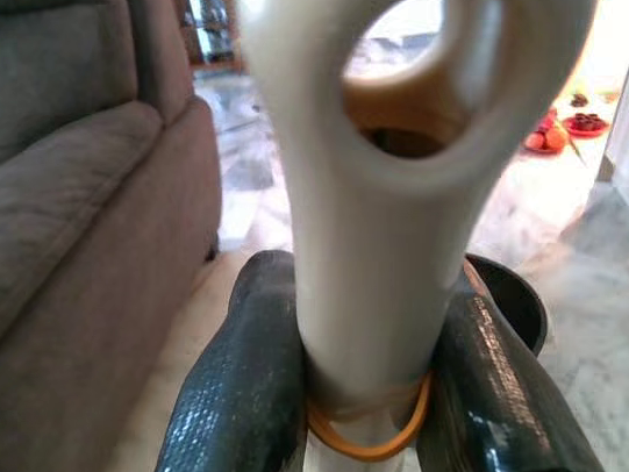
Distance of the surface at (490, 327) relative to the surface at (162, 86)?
About 1014 mm.
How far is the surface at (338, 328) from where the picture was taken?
About 60 mm.
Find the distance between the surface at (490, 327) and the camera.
About 69 mm.
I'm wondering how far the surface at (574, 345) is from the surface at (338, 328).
About 1076 mm.
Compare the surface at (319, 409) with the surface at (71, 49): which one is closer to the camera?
The surface at (319, 409).
